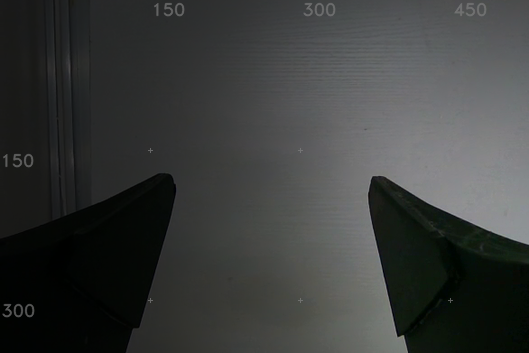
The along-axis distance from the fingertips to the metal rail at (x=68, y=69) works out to 9 inches.
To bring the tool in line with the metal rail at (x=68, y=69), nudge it left.
